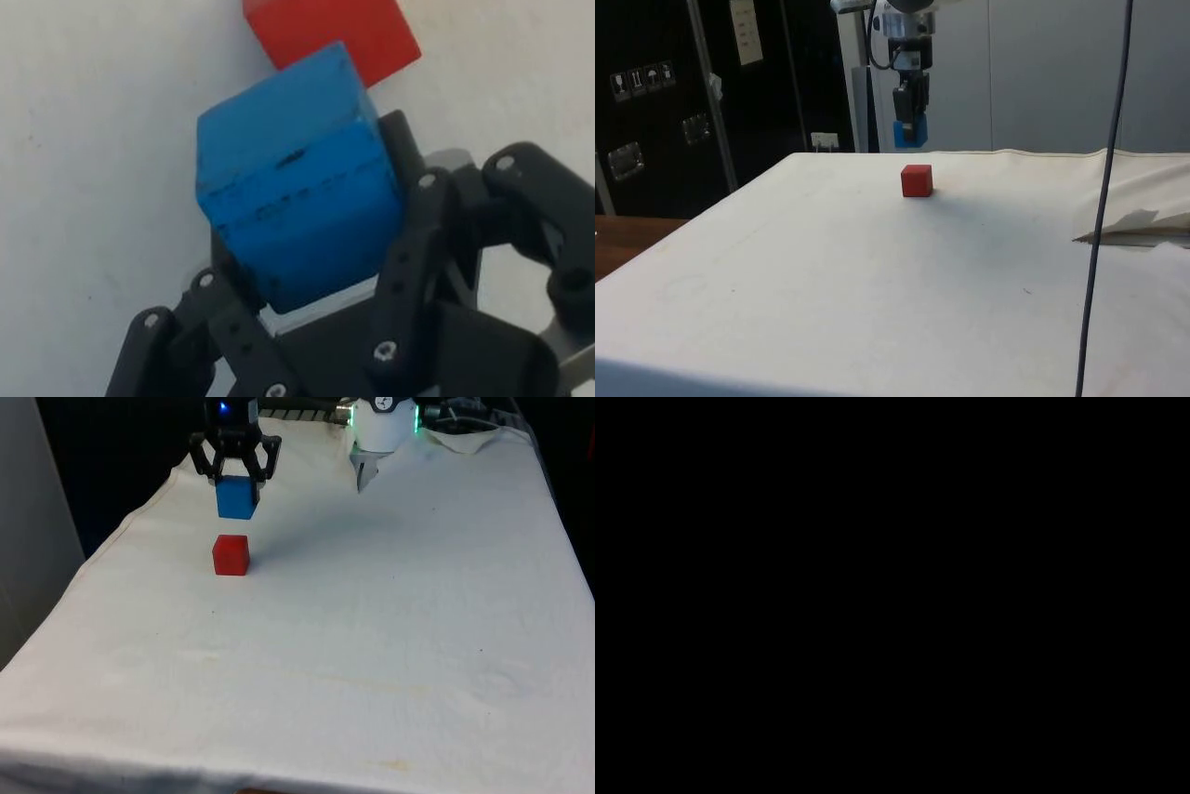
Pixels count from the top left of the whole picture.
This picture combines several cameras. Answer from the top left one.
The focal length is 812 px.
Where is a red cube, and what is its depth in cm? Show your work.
Pixel: (330, 16)
Edges: (249, 26), (409, 26)
Size in pixels = 409 - 249 = 160 px
Physical size ≈ 5.8 cm
Depth = focal length * physical size / size in pixels = 812 * 5.8 / 160 = 29.4 cm
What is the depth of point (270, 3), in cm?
29.2
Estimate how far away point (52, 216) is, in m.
0.403
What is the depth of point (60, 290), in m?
0.431
